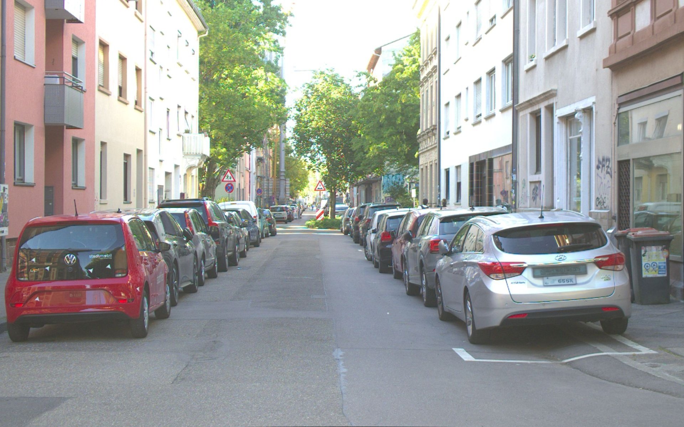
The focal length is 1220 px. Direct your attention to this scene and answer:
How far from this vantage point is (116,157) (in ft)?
125

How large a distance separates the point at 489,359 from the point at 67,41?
21315mm

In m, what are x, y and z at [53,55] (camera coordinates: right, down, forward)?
(-6.80, -3.63, 28.97)

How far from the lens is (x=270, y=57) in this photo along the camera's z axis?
237 ft

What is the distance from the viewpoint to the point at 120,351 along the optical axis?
13.2 metres

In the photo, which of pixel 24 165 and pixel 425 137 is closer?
pixel 24 165

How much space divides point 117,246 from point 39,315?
3.87 feet

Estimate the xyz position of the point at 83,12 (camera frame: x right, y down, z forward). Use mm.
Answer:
(-6315, -4814, 30031)

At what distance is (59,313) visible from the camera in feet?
45.7

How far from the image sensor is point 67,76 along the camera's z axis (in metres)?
31.3

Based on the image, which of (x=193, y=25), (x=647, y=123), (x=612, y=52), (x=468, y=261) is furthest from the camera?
(x=193, y=25)

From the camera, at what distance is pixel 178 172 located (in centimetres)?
5545

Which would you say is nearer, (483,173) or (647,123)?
(647,123)

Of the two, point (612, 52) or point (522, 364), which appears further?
point (612, 52)

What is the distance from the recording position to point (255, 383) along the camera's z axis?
34.8 feet

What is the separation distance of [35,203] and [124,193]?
11.9 meters

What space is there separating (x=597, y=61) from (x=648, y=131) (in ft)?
12.9

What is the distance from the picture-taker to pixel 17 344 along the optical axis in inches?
559

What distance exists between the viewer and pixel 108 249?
1419cm

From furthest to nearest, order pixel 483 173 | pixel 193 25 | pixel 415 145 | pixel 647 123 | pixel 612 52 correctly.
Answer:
pixel 415 145, pixel 193 25, pixel 483 173, pixel 612 52, pixel 647 123

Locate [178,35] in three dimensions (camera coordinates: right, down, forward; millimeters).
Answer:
(-7012, -7486, 52969)

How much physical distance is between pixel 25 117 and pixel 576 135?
12.1 metres

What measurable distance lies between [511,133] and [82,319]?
76.7ft
